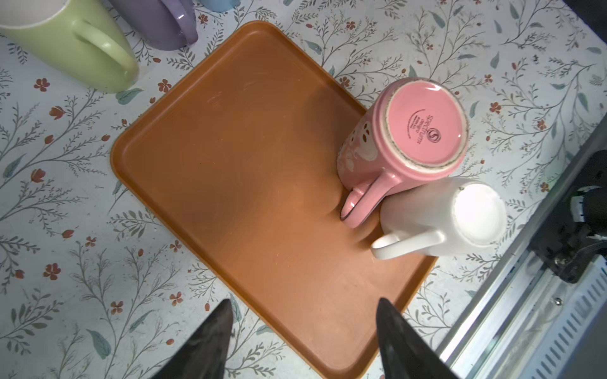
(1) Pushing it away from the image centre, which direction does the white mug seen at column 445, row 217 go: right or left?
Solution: Right.
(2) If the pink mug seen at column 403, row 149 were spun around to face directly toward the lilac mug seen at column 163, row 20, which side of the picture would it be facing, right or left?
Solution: Left.
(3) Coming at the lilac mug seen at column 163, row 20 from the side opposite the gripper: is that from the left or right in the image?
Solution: Left.
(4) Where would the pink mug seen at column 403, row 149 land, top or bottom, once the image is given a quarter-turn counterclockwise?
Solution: Top.
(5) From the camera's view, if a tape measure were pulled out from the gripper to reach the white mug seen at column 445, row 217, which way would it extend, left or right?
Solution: Right.
